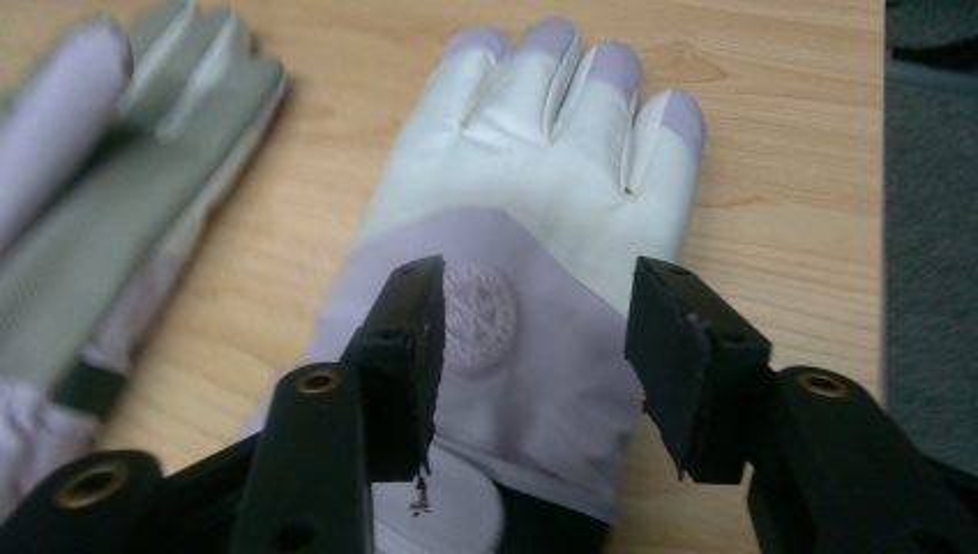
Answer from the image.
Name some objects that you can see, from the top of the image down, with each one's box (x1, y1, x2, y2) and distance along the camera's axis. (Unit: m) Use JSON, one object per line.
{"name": "white and purple glove", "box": [0, 0, 286, 522], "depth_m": 0.188}
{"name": "white and purple glove", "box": [307, 21, 704, 552], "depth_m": 0.173}

